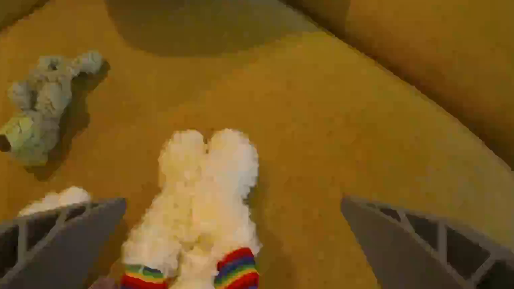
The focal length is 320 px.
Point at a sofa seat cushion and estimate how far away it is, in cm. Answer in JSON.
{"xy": [315, 104], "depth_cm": 34.0}
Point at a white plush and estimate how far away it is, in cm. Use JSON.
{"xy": [56, 197], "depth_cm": 24.2}
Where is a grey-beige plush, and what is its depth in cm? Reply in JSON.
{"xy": [45, 104], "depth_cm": 31.5}
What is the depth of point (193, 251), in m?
0.222
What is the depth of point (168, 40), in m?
0.397
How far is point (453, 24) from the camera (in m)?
0.380
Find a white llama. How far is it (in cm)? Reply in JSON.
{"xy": [203, 216], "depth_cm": 22.5}
